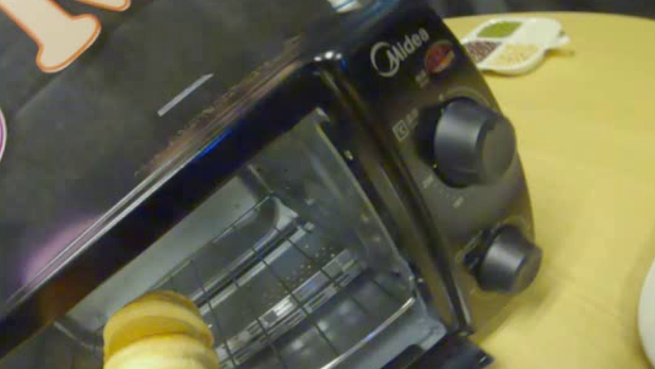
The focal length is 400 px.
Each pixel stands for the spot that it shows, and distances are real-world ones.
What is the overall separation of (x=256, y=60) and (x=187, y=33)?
11.7cm

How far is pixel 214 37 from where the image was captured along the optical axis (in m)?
0.562

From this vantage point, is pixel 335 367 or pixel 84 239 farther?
pixel 335 367

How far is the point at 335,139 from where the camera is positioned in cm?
14.9

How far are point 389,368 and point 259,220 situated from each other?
0.206m

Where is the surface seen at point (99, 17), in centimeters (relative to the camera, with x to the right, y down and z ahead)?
(-30.6, -30.0, 48.1)

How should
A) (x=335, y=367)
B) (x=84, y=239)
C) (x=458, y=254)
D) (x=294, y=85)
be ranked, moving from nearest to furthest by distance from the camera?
(x=84, y=239), (x=294, y=85), (x=458, y=254), (x=335, y=367)

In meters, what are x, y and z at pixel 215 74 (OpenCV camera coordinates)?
(-0.159, -0.196, 0.578)

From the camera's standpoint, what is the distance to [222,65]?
579 millimetres

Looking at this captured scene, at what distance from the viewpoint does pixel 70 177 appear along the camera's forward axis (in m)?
0.528

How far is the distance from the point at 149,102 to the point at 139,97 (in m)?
0.017

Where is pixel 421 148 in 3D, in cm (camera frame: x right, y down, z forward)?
(3.6, -1.5, 14.9)

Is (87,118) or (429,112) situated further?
(87,118)

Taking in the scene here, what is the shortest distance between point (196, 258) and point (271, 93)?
0.273m

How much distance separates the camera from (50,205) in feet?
1.724

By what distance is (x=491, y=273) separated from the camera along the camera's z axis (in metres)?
0.188

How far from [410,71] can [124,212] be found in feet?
0.367

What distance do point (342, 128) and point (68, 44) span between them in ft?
1.780

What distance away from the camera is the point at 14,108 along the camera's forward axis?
462 mm

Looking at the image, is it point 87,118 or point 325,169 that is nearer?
point 325,169

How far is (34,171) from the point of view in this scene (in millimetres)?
501

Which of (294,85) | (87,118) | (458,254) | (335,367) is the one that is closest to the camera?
(294,85)

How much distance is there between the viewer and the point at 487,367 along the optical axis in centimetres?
21.0
